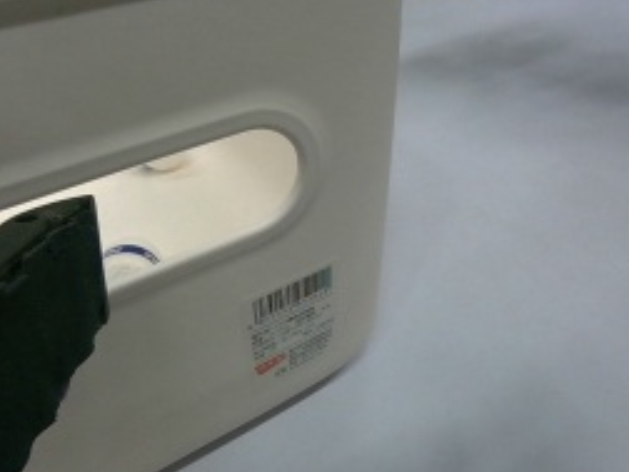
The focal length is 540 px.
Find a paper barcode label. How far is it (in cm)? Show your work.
Pixel: (290, 313)
Endpoints: (249, 345), (333, 306)
Size in pixels = √((333 − 249)² + (345 − 306)²) = 93 px
Physical size ≈ 2.8 cm
Distance = focal length × physical size / size in pixels = 540 × 2.8 / 93 = 16.3 cm
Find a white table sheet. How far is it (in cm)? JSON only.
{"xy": [615, 93], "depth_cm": 36.4}
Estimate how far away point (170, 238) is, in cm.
25.5
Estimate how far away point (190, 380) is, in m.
0.145
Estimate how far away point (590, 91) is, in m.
0.368
